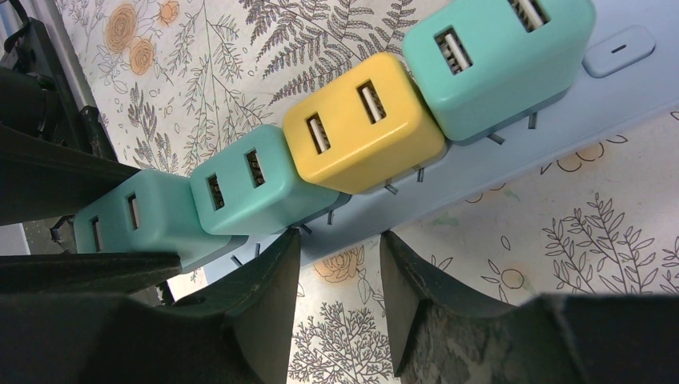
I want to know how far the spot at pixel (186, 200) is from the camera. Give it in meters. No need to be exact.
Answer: around 0.12 m
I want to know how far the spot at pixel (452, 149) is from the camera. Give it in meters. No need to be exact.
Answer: around 0.13 m
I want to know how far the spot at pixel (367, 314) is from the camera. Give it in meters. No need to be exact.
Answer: around 0.17 m
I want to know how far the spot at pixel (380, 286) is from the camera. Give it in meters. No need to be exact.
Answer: around 0.16 m
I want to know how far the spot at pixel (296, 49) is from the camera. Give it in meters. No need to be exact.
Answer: around 0.20 m
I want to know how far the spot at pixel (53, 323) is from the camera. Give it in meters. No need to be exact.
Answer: around 0.03 m
